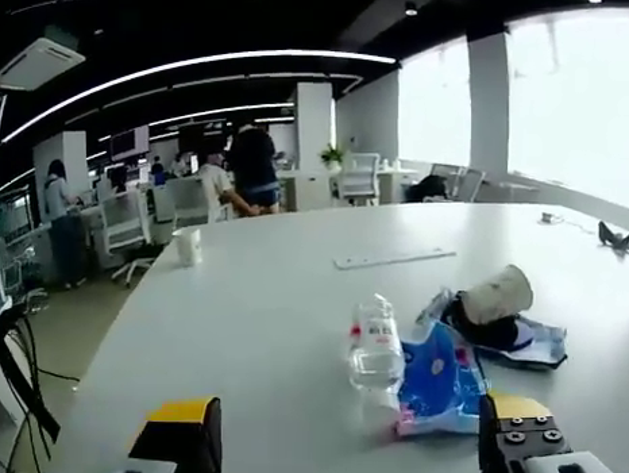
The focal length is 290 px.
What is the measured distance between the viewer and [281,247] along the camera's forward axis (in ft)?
2.342

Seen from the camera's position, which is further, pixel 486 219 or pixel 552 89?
pixel 552 89

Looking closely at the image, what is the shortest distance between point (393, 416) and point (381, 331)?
8.7cm

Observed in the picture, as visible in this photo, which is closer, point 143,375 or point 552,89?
point 143,375

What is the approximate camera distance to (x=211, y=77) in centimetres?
454.9

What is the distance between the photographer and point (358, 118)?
5.658 metres

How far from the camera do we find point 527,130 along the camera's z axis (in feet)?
6.916

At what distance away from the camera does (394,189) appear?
3275mm

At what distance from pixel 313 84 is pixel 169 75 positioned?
2.856 meters

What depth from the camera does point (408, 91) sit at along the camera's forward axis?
402.9cm

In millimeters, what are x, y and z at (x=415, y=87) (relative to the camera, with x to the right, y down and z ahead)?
(1479, -2384, 3846)

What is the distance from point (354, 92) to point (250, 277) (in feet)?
20.350

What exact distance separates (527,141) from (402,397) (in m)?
2.960

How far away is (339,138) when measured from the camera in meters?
6.514

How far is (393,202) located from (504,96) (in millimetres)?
1837

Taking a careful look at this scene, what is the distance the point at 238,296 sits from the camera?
47.7cm

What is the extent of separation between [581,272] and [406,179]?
3045 mm

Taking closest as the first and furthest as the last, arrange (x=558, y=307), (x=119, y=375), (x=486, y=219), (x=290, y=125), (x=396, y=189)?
(x=119, y=375) → (x=558, y=307) → (x=486, y=219) → (x=396, y=189) → (x=290, y=125)

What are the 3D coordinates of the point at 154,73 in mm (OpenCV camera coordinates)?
(-2685, -2794, 3662)

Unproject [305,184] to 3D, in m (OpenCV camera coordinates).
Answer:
(-0.104, -0.598, 3.260)

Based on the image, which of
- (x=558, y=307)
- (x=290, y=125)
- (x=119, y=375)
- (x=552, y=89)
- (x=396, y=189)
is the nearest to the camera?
(x=119, y=375)

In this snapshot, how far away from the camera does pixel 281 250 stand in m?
0.688
